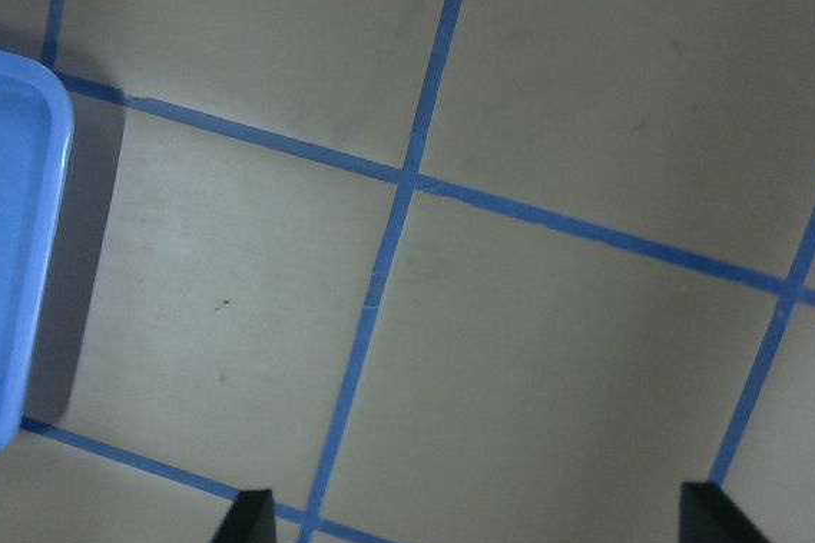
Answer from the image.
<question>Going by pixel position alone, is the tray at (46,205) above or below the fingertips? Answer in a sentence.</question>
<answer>In the image, the tray at (46,205) is above the fingertips.</answer>
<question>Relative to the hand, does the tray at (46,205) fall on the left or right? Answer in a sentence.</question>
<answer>To bring the tool in line with the tray at (46,205), nudge it left.</answer>
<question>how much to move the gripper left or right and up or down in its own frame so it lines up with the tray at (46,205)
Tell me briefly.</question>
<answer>Move the gripper 24.5 cm left and 6.5 cm up.</answer>
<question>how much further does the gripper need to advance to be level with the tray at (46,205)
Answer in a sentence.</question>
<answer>The forward offset of the tray at (46,205) from the gripper's fingertips along the approach axis is 25.6 cm.</answer>
